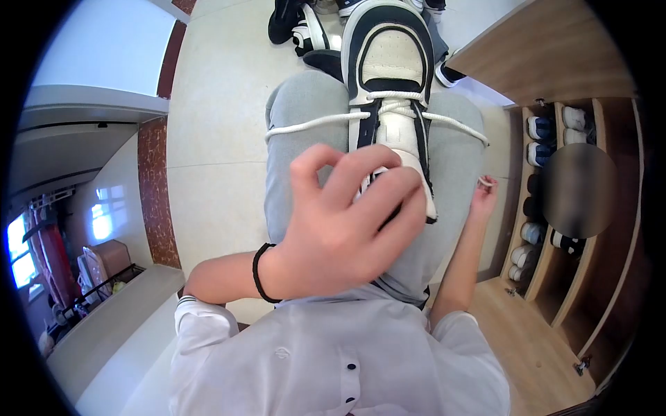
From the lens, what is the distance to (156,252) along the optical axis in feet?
2.893

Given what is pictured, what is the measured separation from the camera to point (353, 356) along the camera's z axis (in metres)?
0.223

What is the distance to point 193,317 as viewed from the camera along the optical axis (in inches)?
8.28

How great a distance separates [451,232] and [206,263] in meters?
0.358

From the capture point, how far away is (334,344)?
0.244 meters

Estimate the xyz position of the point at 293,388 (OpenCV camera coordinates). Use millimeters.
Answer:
(-43, 192, 166)

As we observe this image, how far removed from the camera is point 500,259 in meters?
0.756

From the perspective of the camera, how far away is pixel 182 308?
0.709 feet

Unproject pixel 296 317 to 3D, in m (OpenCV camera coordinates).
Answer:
(-0.057, 0.165, 0.293)

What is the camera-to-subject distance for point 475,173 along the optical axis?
0.222 m

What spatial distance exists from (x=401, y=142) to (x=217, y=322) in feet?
0.980

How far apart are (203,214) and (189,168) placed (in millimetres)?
212

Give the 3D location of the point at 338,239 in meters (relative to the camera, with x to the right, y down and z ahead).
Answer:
(0.003, 0.018, 0.122)

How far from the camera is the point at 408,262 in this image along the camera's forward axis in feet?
1.002

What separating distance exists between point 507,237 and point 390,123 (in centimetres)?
96.9

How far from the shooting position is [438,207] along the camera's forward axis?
239 mm
